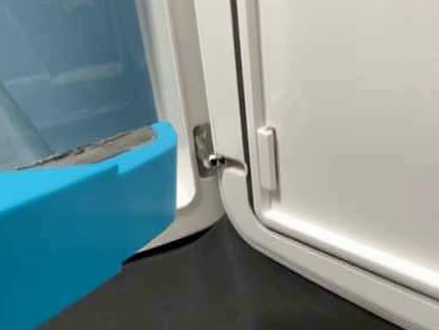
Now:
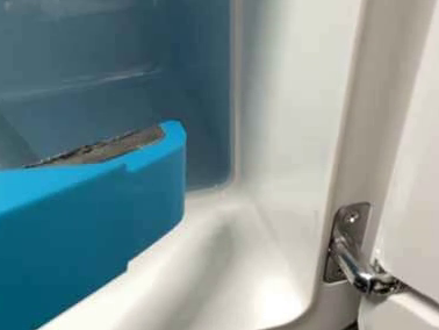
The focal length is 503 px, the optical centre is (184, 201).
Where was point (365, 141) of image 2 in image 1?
[193, 86]
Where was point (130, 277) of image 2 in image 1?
hidden
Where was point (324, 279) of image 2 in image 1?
[200, 175]
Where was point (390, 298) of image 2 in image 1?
[225, 170]
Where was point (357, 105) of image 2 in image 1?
[183, 67]
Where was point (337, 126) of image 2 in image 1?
[178, 79]
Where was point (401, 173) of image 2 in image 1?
[209, 97]
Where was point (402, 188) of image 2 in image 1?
[211, 105]
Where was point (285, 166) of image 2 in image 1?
[174, 119]
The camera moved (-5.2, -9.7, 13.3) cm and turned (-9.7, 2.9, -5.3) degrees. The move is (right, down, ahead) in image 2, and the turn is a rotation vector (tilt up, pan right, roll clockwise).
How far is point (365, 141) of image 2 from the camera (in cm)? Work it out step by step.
Same point in image 1: (193, 86)
Lens distortion: small
Corrected for the turn = (193, 86) rotated by (9.7, -2.9, 5.3) degrees = (183, -8)
Shift in x = 183 − 365 = -182 px
Pixels from centre = 183 − 184 = -1 px
Depth = (focal length × move right − pixels from centre × move ahead) / shift = (503 × (-5.2) − (-1) × 13.3) / (-182) = (-2615.6 − (-13.3)) / (-182) = -2602.3 / (-182) = 14.3 cm
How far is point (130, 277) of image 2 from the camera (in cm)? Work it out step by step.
Same point in image 1: hidden, so can't triangulate
Estimated depth ≈ 21.3 cm
